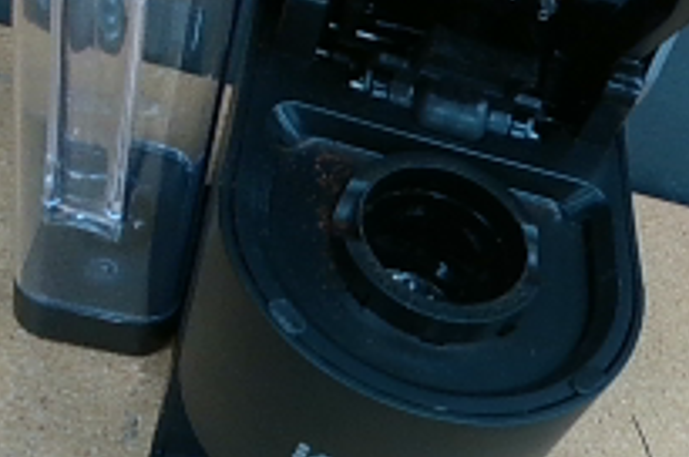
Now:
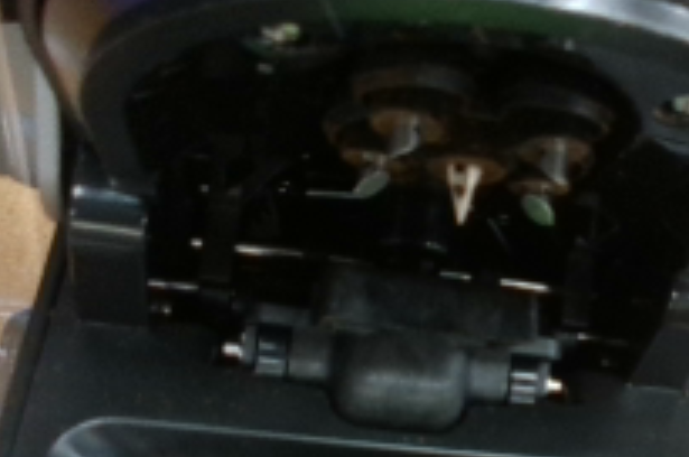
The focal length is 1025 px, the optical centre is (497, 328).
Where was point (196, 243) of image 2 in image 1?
[332, 26]
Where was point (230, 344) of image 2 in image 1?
[354, 81]
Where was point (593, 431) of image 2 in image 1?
[554, 159]
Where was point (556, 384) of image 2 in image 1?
[535, 135]
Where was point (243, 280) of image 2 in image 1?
[358, 53]
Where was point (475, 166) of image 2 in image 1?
out of view
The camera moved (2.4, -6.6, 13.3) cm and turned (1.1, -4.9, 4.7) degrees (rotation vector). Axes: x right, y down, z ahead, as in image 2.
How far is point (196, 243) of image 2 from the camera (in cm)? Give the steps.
Same point in image 1: (332, 26)
Lens distortion: small
With the camera's turn undone = (332, 26) rotated by (-1.1, 4.9, -4.7) degrees = (399, 61)
Disparity in x = 399 - 196 = 203 px
Pixels from centre = 399 - 497 = -98 px
Depth = (focal length * move right - pixels from centre * move ahead) / disparity = (1025 * 2.4 - (-98) * 13.3) / 203 = (2460 - (-1303.4)) / 203 = 3763.4 / 203 = 18.5 cm
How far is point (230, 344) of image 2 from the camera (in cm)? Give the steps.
Same point in image 1: (354, 81)
Lens distortion: small
With the camera's turn undone = (354, 81) rotated by (-1.1, 4.9, -4.7) degrees = (424, 113)
Disparity in y = 113 - 344 = -231 px
Pixels from centre = 113 - 328 = -215 px
Depth = (focal length * move down - pixels from centre * move ahead) / disparity = (1025 * (-6.6) - (-215) * 13.3) / (-231) = (-6765 - (-2859.5)) / (-231) = -3905.5 / (-231) = 16.9 cm
